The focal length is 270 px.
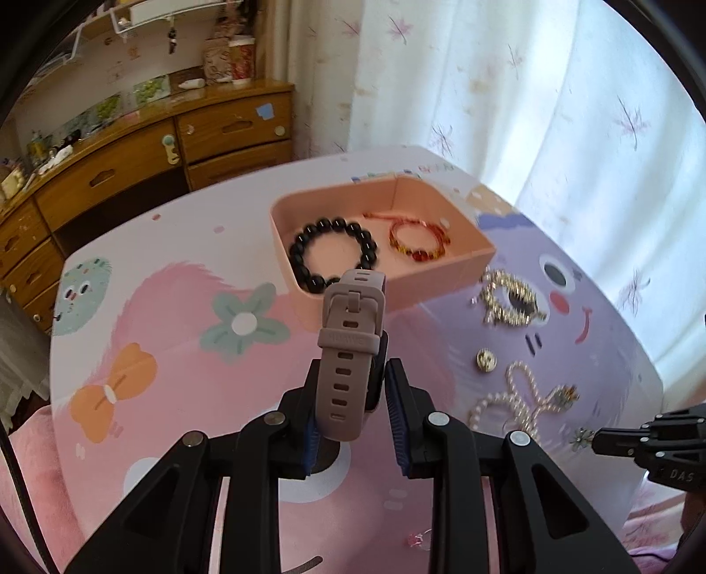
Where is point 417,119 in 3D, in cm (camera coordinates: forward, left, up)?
(45.4, -13.4, 36.7)

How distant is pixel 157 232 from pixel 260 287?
0.573 feet

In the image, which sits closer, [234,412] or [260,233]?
[234,412]

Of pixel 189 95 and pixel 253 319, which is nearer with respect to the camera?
pixel 253 319

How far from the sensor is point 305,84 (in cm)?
56.8

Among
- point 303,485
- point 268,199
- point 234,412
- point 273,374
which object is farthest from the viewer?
point 268,199

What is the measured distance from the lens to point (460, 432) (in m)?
0.071

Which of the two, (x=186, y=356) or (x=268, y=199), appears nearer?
(x=186, y=356)

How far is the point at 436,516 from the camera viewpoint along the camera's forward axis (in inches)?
1.86

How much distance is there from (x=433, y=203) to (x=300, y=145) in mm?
651

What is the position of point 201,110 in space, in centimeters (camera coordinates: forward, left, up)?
(49.9, 38.9, 49.1)

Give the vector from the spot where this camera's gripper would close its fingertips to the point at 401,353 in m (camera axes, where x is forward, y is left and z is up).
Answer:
(0.071, -0.038, -0.006)

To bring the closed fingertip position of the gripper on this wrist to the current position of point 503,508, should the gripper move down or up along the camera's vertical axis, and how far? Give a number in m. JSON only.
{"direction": "down", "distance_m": 0.023}

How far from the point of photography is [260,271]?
9.35 inches

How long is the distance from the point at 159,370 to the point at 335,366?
6.75 inches

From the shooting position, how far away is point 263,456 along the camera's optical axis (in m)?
0.062

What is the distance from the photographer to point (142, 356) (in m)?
0.172

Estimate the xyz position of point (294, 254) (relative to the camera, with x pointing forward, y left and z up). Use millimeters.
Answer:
(236, 51, 41)

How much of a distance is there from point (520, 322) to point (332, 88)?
603 millimetres

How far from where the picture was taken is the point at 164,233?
0.259 metres

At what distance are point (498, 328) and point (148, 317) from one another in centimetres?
31.9

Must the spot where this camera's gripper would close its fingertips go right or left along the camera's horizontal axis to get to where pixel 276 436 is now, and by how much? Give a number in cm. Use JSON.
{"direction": "left", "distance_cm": 2.2}

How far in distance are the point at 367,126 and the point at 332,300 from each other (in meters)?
0.523

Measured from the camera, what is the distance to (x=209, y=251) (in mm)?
248

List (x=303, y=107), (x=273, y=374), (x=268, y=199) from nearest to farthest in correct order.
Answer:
(x=273, y=374), (x=268, y=199), (x=303, y=107)

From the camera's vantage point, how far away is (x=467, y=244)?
24.9cm

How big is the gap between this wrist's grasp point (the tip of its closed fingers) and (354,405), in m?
0.048
